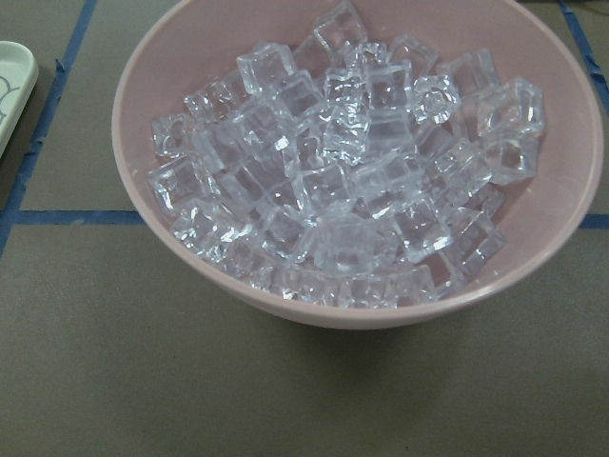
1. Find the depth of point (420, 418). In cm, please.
21.8 cm
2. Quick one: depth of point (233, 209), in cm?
19.9 cm
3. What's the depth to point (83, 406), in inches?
8.7 in
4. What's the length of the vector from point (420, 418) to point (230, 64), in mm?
211 mm
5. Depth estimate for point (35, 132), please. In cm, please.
30.6 cm
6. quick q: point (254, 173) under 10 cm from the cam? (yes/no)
no
